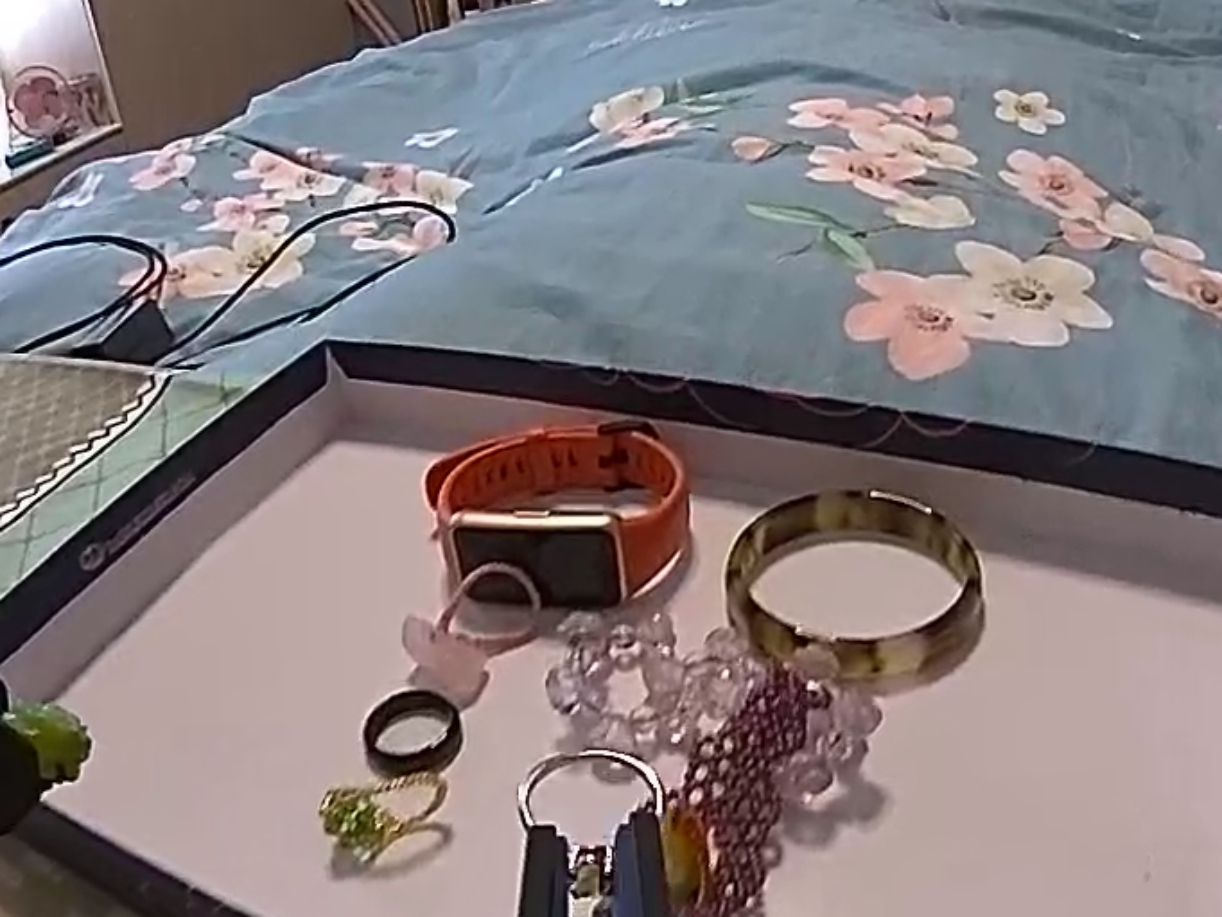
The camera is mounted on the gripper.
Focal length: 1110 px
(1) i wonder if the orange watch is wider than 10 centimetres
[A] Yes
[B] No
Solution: B
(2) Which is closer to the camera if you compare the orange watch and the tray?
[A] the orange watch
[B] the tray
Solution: B
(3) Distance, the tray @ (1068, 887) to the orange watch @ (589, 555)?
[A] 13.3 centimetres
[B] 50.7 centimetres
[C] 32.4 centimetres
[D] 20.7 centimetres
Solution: A
